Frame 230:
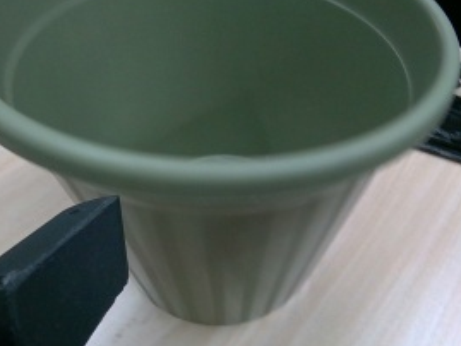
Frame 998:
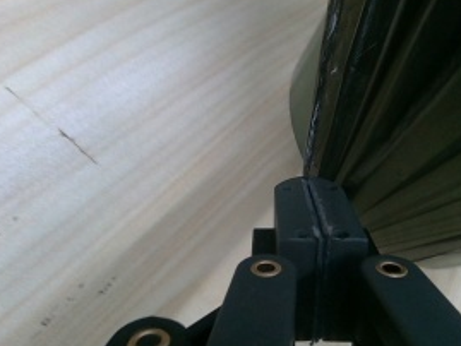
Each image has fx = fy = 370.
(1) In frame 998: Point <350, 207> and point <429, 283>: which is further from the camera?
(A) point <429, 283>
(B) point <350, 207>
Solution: B
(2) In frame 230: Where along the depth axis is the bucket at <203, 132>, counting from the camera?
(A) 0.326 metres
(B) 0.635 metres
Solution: A
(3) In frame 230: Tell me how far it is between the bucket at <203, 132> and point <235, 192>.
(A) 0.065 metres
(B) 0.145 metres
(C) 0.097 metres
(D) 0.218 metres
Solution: D
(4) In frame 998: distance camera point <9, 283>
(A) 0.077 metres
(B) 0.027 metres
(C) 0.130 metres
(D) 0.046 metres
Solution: C
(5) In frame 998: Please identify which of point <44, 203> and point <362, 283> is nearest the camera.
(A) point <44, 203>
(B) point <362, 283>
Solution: B
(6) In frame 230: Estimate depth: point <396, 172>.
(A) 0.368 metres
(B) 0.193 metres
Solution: A
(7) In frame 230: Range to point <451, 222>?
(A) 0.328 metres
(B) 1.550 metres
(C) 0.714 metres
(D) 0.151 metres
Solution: A
